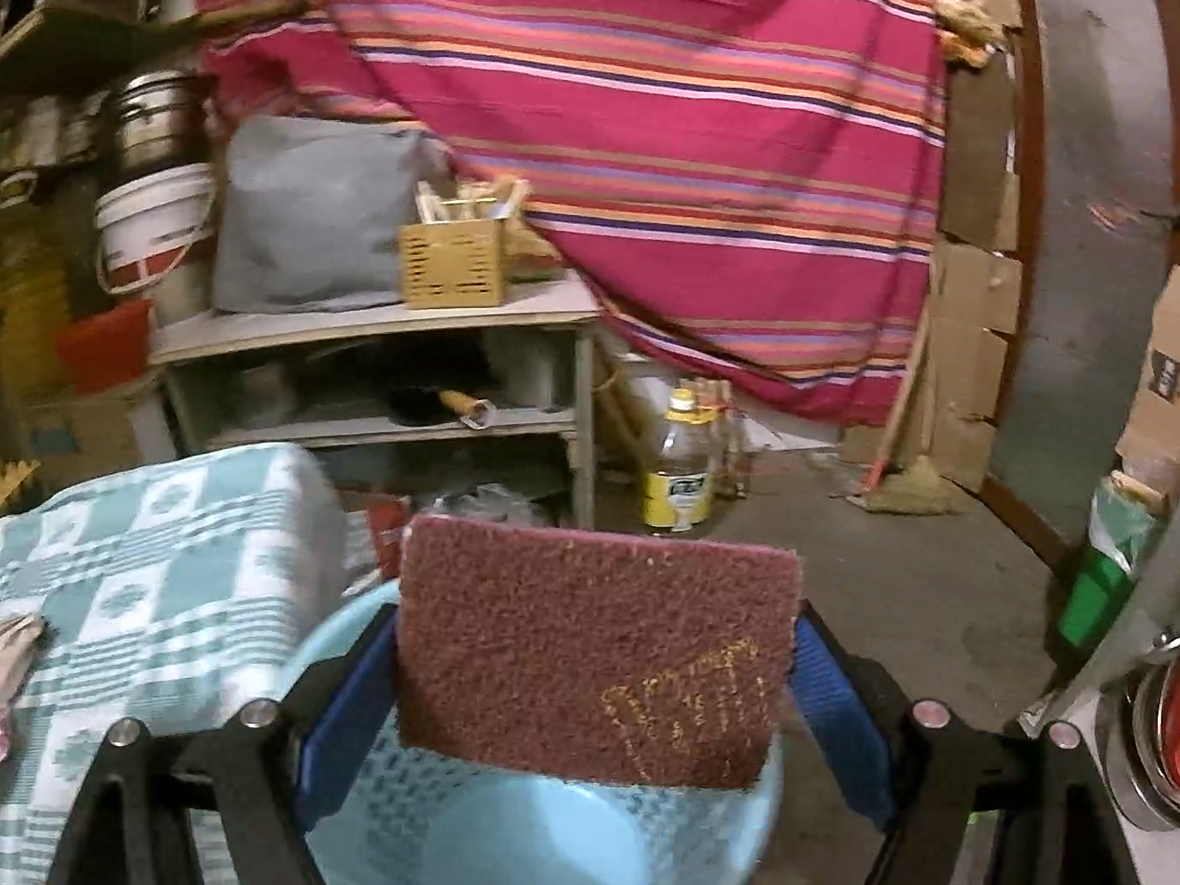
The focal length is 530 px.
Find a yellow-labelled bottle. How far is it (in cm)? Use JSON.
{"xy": [678, 487], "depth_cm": 108.0}
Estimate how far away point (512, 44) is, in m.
0.813
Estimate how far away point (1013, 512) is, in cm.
113.6
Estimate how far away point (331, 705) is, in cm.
7.2
